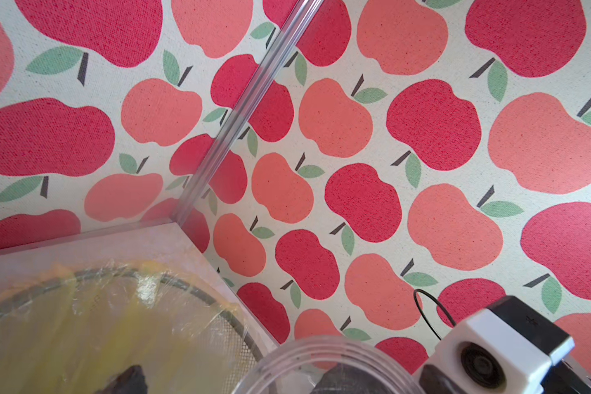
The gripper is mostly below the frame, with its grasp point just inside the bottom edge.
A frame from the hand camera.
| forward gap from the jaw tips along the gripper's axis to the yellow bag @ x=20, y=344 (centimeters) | 6.4 |
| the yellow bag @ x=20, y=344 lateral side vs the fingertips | left |
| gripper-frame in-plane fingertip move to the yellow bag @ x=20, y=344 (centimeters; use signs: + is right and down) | (-17.0, 5.9) |
